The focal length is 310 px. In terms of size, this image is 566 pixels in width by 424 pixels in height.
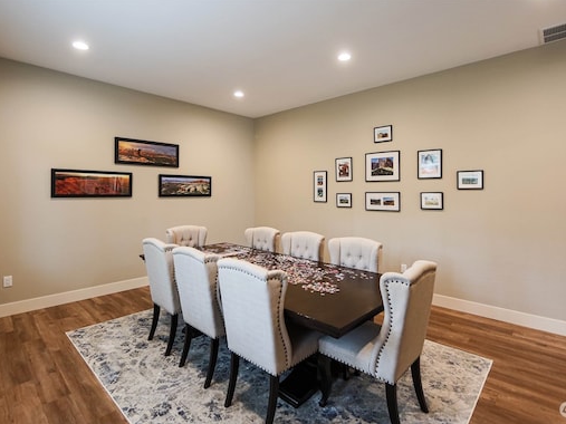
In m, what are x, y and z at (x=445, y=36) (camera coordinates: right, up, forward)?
(1.57, 1.69, 2.95)

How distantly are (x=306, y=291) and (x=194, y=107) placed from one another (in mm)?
4224

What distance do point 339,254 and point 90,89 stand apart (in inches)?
154

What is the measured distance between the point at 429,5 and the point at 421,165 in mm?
1925

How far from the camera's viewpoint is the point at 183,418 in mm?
1940

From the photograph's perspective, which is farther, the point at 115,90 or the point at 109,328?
the point at 115,90

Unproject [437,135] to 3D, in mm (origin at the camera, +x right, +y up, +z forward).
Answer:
(1920, 955, 3822)

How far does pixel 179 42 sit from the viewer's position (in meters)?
3.08

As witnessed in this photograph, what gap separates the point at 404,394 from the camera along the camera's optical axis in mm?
2175

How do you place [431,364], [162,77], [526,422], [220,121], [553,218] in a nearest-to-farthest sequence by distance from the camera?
1. [526,422]
2. [431,364]
3. [553,218]
4. [162,77]
5. [220,121]

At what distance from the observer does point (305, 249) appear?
3.28 metres

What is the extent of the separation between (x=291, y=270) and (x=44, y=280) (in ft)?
10.7

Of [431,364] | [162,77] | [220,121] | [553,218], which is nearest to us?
[431,364]

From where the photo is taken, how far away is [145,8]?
2508 millimetres

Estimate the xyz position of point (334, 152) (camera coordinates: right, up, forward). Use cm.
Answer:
(81, 95, 486)

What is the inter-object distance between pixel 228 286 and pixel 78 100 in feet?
12.0

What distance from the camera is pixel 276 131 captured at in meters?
5.74

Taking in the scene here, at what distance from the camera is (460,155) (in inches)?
144

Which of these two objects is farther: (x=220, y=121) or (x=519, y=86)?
(x=220, y=121)

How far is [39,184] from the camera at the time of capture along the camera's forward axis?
146 inches

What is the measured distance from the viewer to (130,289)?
14.8ft

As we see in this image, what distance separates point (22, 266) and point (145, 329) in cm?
182
